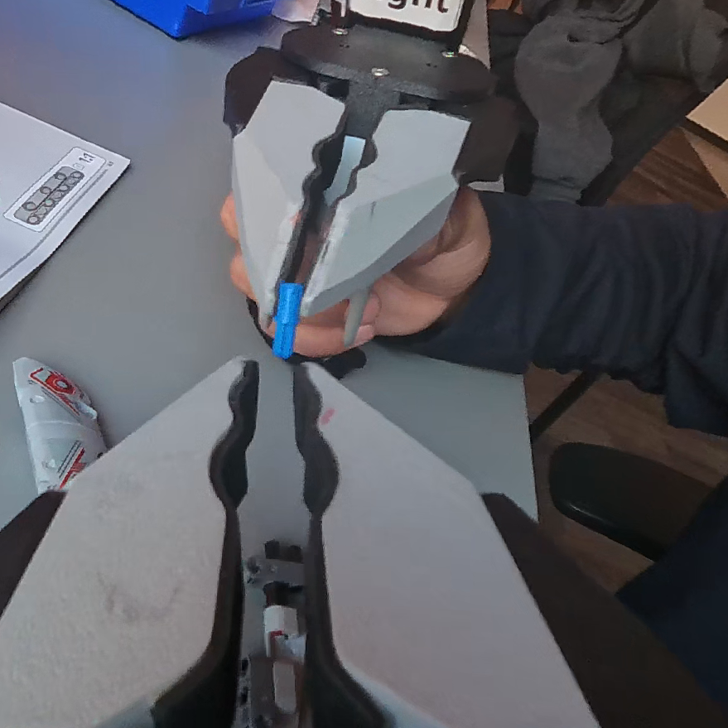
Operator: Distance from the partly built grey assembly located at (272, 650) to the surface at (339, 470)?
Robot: 121mm.
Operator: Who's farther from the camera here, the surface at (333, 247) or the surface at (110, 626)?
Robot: The surface at (333, 247).
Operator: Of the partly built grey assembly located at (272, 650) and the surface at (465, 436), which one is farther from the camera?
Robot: The surface at (465, 436).
